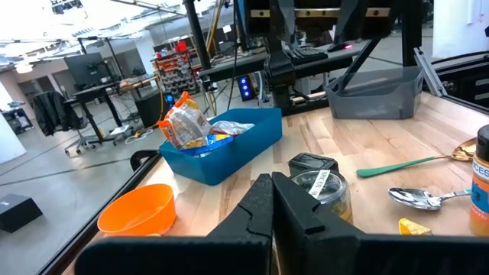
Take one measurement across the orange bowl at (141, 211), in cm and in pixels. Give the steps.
True size ≈ 11.8 cm
Edge pixels: (102, 212), (174, 208)
Size in the image = √((174 - 102)² + (212 - 208)²) = 72 px
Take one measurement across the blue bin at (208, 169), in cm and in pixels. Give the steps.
True size ≈ 27.5 cm
Edge pixels: (173, 172), (281, 118)
Size in the image = √((281 - 173)² + (172 - 118)²) = 121 px
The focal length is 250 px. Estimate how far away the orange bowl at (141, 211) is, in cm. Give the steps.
Distance from the camera = focal length × true size / size in the image = 250 × 11.8 / 72 = 41.0 cm
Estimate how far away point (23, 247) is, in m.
2.084
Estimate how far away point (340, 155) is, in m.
0.460
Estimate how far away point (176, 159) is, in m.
0.516
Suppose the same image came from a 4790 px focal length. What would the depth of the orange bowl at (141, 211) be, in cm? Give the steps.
Distance from the camera = focal length × true size / size in the image = 4790 × 11.8 / 72 = 785.0 cm
